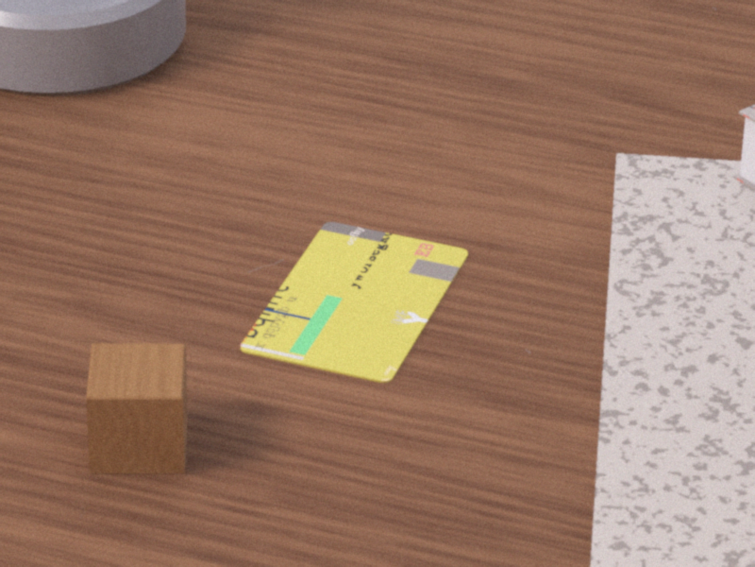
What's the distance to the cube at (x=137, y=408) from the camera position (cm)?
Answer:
Somewhere near 97.4 centimeters.
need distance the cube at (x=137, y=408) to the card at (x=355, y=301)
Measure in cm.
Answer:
Best guess: 12.2 centimeters.
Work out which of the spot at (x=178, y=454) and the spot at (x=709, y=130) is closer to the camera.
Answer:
The spot at (x=178, y=454) sits closer.
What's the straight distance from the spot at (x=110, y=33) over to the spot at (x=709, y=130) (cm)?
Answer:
It's about 22.8 centimeters.
